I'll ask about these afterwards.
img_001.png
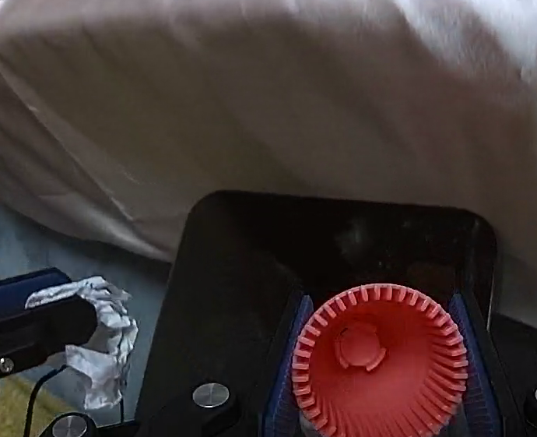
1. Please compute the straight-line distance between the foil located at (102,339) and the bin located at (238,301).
0.122 metres
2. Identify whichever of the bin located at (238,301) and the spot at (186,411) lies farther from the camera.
the bin located at (238,301)
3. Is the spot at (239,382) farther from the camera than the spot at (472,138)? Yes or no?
no
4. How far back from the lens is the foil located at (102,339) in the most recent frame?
0.170 metres
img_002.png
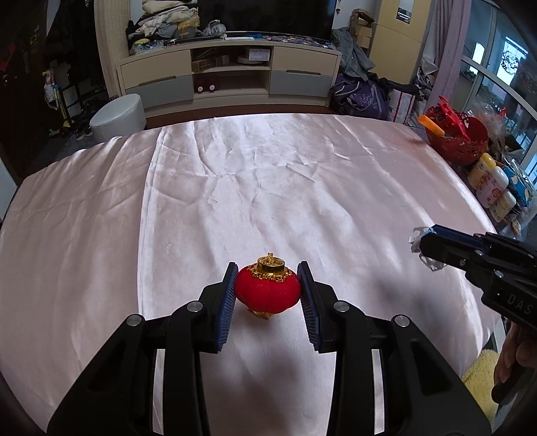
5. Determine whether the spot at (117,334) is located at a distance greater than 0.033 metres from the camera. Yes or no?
yes
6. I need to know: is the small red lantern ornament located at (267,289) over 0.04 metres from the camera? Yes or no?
yes
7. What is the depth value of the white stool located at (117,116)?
0.718 metres
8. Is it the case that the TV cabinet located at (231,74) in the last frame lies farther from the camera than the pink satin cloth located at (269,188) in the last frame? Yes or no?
yes
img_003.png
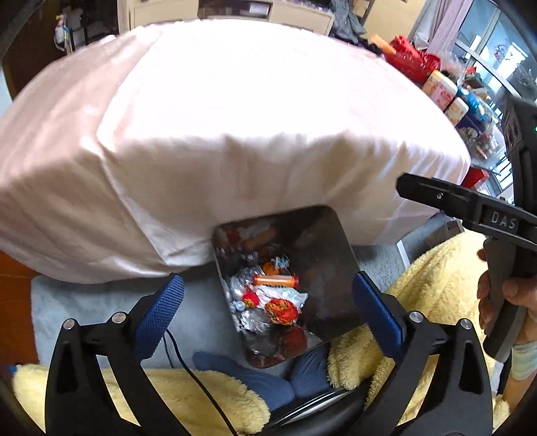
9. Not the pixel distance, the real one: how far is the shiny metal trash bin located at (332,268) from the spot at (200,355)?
0.337 metres
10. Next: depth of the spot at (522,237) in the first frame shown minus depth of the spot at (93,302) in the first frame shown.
0.040 metres
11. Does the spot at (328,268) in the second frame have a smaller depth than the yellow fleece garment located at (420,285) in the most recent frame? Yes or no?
yes
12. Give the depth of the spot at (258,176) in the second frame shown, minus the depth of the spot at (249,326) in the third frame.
-0.130 metres
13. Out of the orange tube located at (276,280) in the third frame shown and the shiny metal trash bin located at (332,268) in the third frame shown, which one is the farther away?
the orange tube
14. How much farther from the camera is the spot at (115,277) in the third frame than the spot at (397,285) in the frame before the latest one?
0.097 metres
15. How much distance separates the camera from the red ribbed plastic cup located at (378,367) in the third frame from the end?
0.100 metres
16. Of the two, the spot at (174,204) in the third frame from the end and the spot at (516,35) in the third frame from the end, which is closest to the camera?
the spot at (516,35) in the third frame from the end
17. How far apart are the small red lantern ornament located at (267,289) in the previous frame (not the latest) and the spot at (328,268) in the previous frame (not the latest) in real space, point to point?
0.115 metres
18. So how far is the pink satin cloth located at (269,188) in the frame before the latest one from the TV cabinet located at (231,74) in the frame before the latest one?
1.421 metres
